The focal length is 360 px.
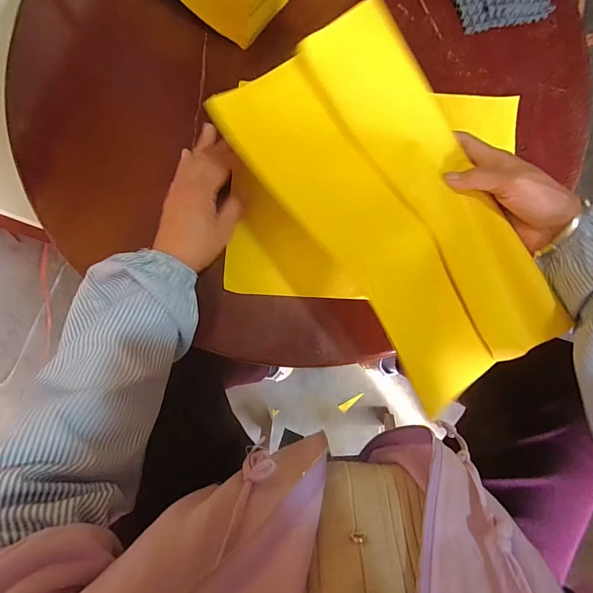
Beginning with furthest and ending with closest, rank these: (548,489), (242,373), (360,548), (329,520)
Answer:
(242,373)
(548,489)
(329,520)
(360,548)

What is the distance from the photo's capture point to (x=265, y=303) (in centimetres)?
44.3

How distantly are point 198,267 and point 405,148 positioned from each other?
236 millimetres

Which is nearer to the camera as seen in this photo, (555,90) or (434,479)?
(434,479)

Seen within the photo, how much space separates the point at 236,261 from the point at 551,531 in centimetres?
45.4

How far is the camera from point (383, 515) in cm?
26.0

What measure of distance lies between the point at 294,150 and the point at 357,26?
117 millimetres

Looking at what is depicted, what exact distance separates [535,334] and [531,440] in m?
0.17

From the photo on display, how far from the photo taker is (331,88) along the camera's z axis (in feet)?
1.04

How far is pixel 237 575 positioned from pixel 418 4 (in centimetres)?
62.8

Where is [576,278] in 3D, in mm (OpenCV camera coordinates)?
(247, -16, 306)

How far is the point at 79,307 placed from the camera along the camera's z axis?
0.36 metres

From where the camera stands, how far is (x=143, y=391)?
334 millimetres

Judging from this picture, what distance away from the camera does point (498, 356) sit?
13.56 inches

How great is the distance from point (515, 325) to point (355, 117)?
0.25 m

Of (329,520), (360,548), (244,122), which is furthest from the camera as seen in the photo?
(244,122)

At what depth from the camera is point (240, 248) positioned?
43.3cm

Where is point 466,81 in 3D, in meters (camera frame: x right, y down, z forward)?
(0.224, -0.283, 0.454)

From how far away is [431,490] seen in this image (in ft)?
0.82

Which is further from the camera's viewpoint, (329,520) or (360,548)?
(329,520)

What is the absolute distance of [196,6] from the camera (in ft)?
1.45

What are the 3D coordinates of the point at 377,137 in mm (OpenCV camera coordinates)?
(76, -149, 330)

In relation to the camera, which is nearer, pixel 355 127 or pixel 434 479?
pixel 434 479
